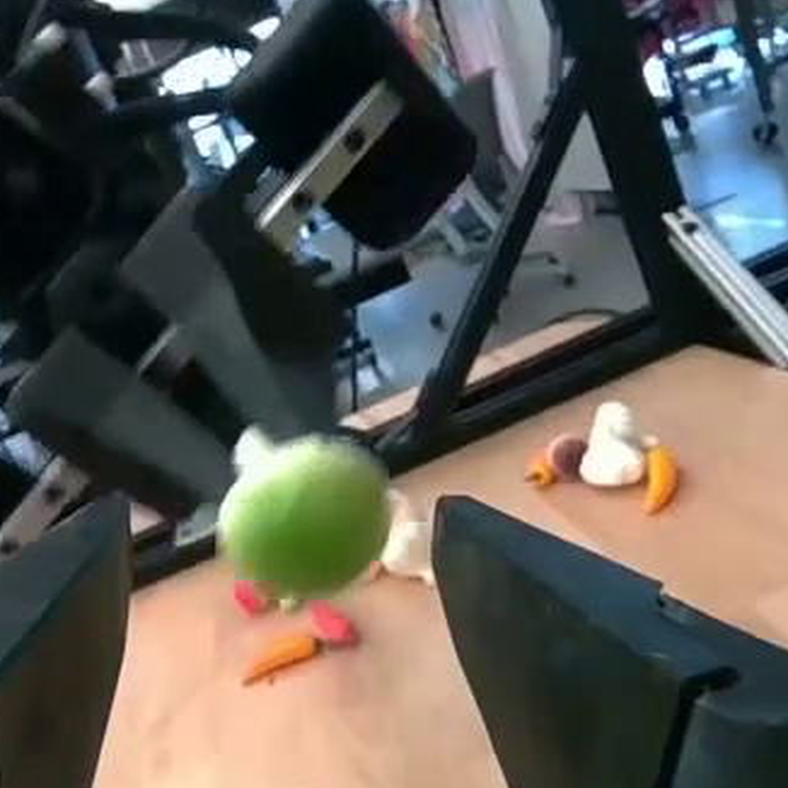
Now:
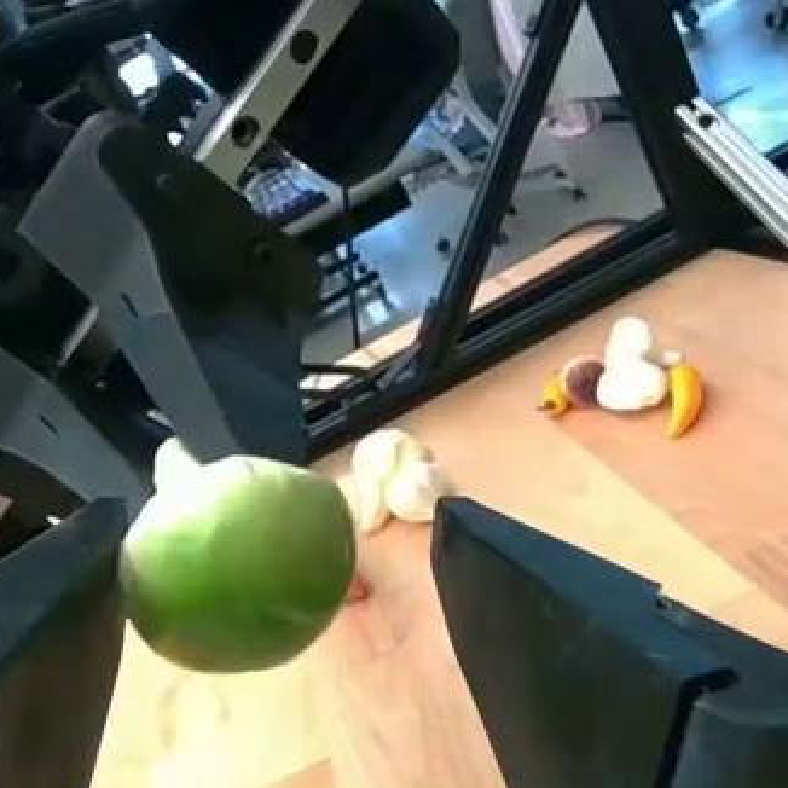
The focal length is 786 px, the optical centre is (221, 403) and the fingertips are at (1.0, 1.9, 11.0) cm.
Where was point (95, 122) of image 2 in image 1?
[189, 190]
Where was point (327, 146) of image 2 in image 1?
[360, 220]
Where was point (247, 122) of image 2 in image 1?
[304, 196]
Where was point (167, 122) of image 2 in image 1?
[242, 191]
